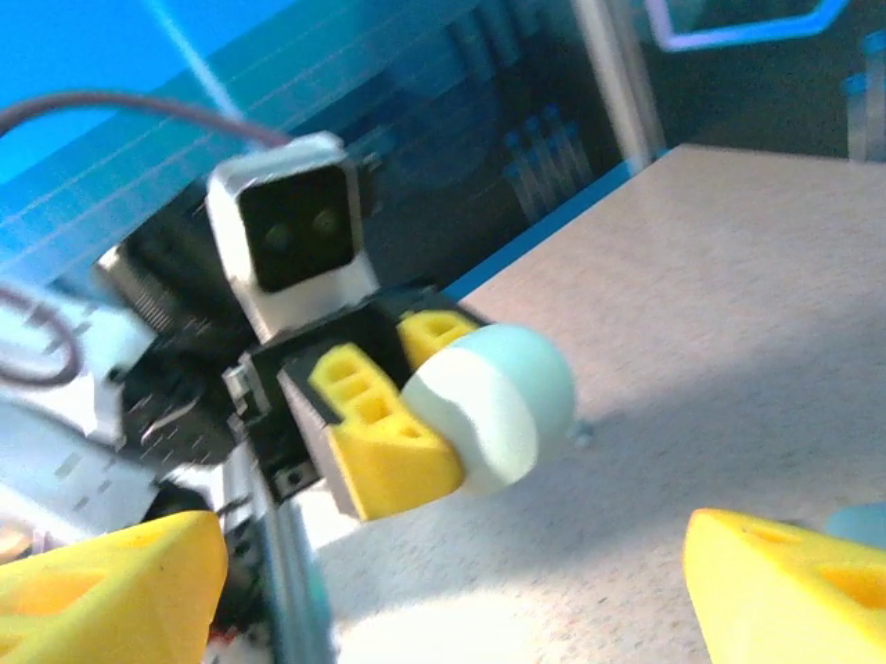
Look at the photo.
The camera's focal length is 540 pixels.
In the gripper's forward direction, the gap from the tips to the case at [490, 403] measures 5 cm.
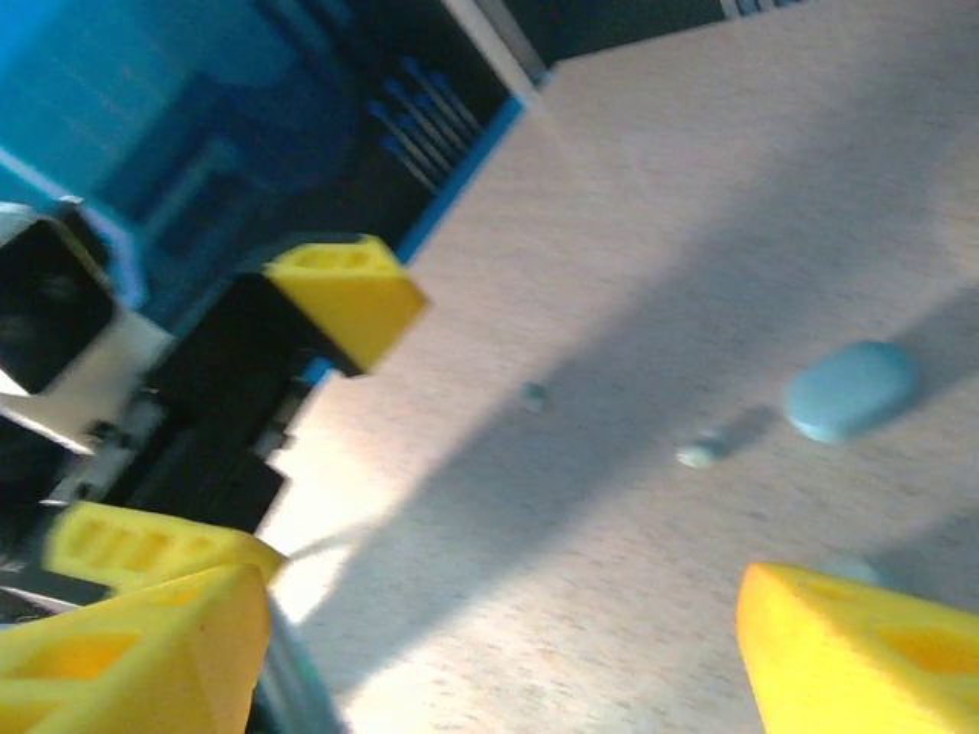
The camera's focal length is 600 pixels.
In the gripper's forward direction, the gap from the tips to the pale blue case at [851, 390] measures 19 cm.
